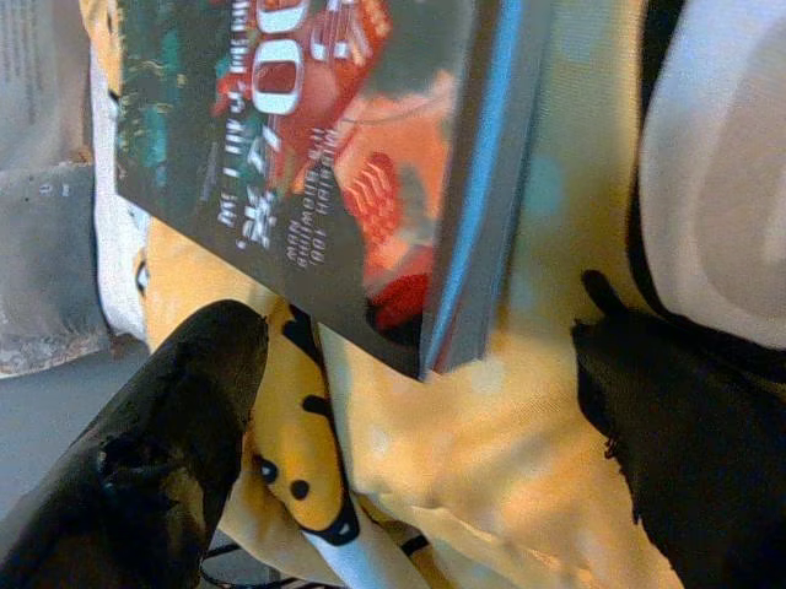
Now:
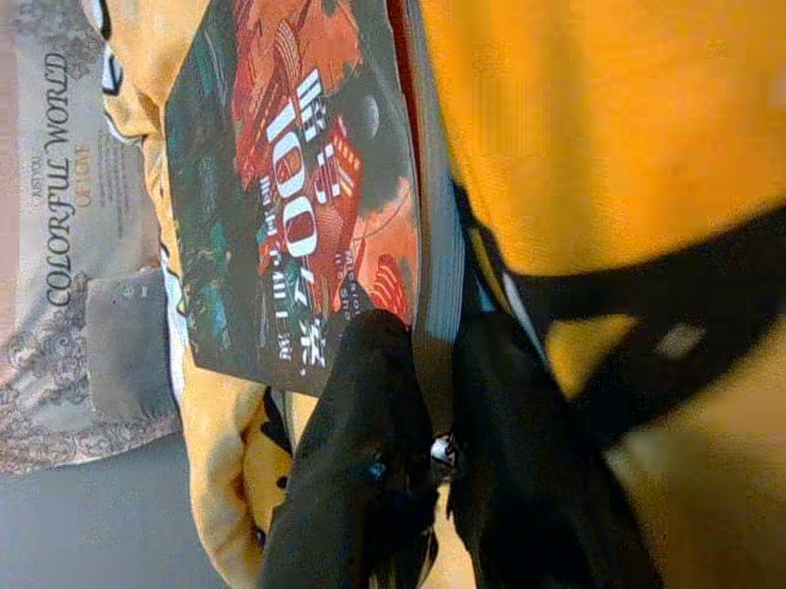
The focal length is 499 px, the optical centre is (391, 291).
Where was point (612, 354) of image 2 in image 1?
moved
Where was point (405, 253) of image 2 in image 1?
moved
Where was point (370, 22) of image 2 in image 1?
out of view
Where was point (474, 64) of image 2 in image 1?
out of view
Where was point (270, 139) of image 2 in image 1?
out of view
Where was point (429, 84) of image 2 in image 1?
out of view
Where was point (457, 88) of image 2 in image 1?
out of view
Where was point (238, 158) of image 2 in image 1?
out of view
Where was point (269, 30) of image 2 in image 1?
out of view
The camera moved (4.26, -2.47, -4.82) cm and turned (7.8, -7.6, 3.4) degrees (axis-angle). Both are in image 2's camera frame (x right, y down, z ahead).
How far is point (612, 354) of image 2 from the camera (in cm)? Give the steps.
Match in image 1: it moved, so can't triangulate
Depth by eye ≈ 6.9 cm
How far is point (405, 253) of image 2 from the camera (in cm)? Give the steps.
Match in image 1: it moved, so can't triangulate
Depth by eye ≈ 9.7 cm
